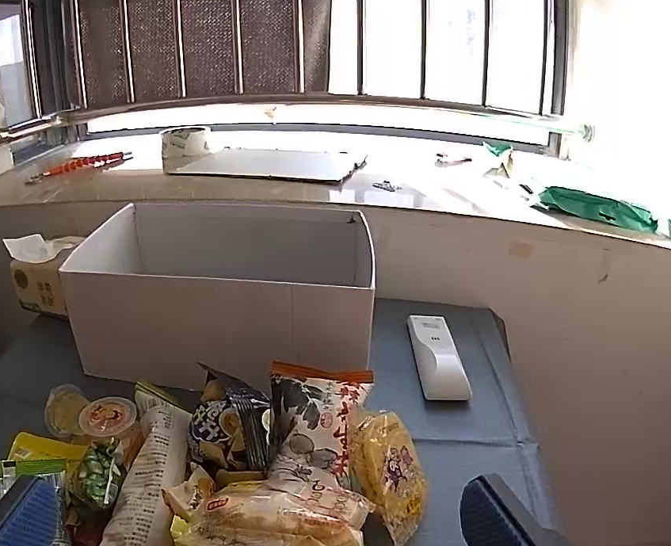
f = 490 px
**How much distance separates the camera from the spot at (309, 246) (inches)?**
22.9 inches

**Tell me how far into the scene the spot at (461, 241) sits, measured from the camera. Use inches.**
23.5 inches

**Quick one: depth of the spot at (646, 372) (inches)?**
25.4 inches

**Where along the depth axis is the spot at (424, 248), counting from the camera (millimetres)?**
606 millimetres

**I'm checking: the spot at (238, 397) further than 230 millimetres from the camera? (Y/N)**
Y

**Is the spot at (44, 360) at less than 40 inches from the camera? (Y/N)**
Y

